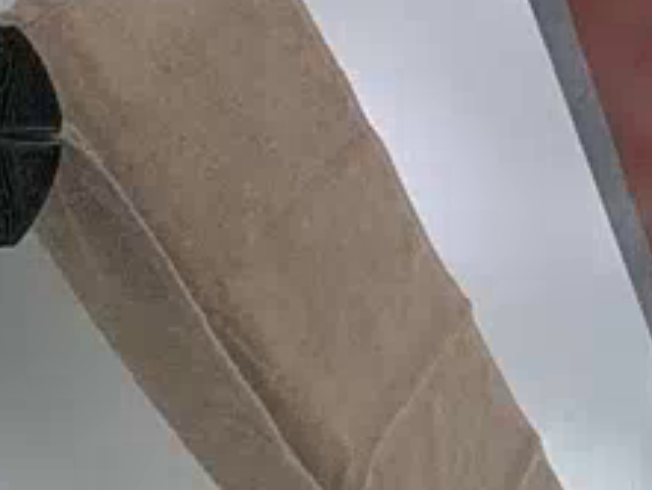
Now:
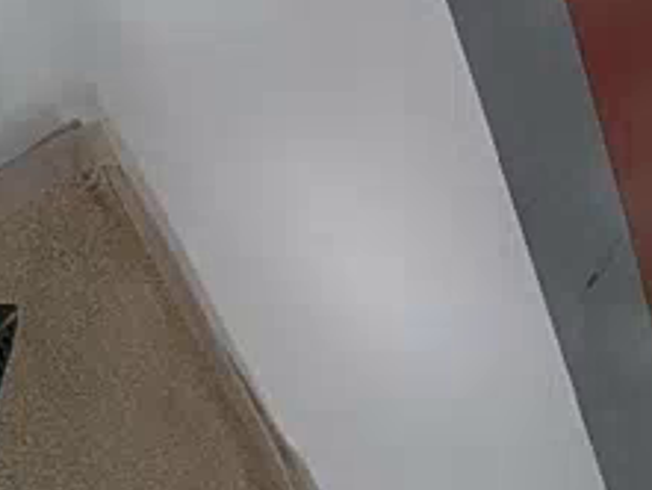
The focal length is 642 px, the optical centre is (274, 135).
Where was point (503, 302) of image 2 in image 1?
[515, 41]
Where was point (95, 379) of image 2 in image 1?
[273, 48]
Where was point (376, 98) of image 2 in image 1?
out of view
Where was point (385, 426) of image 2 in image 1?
[445, 120]
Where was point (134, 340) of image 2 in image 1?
[291, 26]
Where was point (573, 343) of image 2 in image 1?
hidden
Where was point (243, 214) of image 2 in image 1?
out of view
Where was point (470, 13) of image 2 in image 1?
out of view
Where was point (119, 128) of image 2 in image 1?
out of view
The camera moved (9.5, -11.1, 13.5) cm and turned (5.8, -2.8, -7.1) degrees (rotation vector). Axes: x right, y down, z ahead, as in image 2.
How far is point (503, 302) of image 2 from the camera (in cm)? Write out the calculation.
Match in image 1: (515, 41)
Lens distortion: small
With the camera's turn undone = (515, 41) rotated by (-5.8, 2.8, 7.1) degrees = (555, 138)
Parallax in y = 138 − 302 = -164 px
Pixels from centre = 138 − 135 = 3 px
Depth = (focal length × move down − pixels from centre × move ahead) ÷ parallax = (642 × (-11.1) − 3 × 13.5) ÷ (-164) = (-7126.2 − 40.5) ÷ (-164) = -7166.7 ÷ (-164) = 43.7 cm
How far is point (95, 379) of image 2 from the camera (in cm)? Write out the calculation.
Match in image 1: (273, 48)
Lens distortion: small
With the camera's turn undone = (273, 48) rotated by (-5.8, 2.8, 7.1) degrees = (311, 116)
Parallax in y = 116 − 379 = -263 px
Pixels from centre = 116 − 135 = -19 px
Depth = (focal length × move down − pixels from centre × move ahead) ÷ parallax = (642 × (-11.1) − (-19) × 13.5) ÷ (-263) = (-7126.2 − (-256.5)) ÷ (-263) = -6869.7 ÷ (-263) = 26.1 cm
